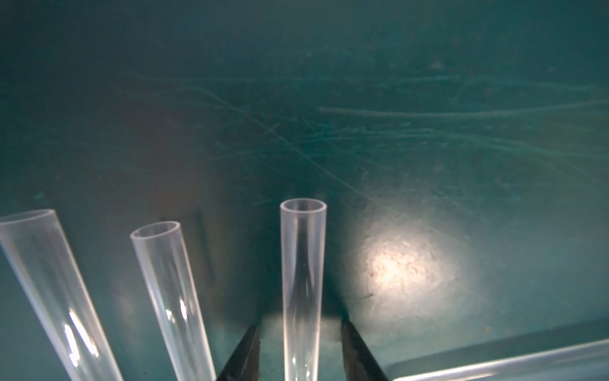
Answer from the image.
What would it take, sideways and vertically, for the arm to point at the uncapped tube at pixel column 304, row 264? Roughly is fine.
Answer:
0 centimeters right and 3 centimeters up.
